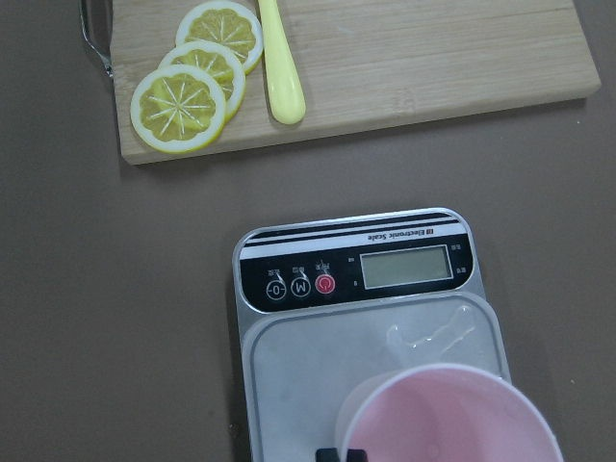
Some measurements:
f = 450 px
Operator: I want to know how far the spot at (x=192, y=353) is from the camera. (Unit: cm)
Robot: 27.1
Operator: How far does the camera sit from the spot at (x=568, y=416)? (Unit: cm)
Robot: 27.8
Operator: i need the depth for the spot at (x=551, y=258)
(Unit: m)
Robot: 0.298
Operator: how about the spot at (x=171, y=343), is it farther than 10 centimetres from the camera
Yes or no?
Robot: yes
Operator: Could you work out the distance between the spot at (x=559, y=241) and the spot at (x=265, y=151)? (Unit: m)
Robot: 0.207
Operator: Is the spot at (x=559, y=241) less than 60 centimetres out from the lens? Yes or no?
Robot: yes
